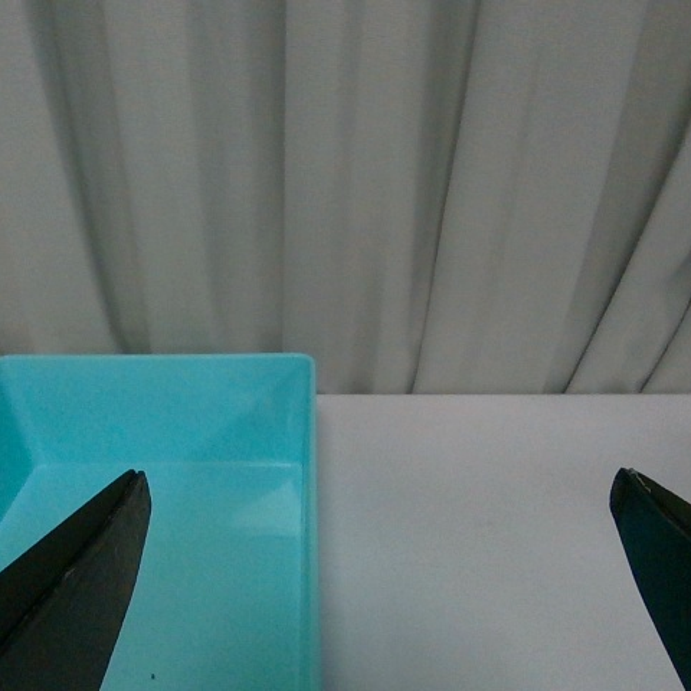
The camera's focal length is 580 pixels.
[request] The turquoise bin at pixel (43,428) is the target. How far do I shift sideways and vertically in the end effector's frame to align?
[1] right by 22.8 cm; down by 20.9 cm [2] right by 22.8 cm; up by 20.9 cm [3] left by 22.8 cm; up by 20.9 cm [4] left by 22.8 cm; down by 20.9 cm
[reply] [4] left by 22.8 cm; down by 20.9 cm
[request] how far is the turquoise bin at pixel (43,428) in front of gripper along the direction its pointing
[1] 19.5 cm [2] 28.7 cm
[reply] [2] 28.7 cm
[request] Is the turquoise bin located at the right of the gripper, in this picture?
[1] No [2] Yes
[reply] [1] No
